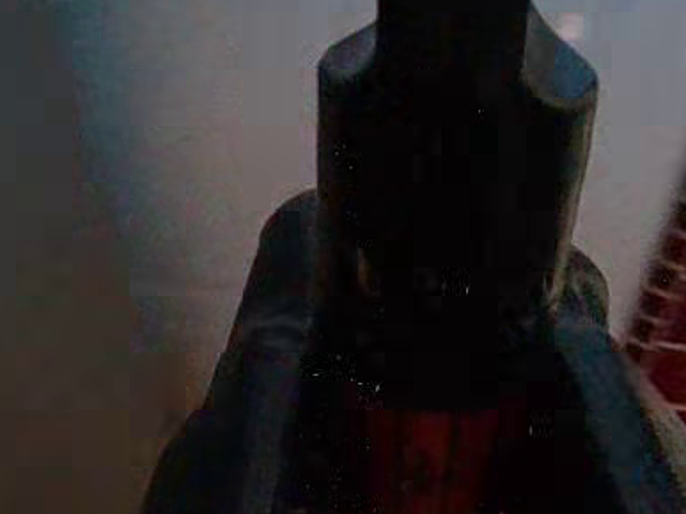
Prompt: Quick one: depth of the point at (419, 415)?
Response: About 73mm

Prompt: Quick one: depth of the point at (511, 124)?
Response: About 60mm

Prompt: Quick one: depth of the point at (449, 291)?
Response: About 66mm

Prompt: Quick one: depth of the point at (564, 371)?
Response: About 71mm

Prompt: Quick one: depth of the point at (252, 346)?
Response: About 72mm

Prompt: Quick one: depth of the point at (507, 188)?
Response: About 62mm

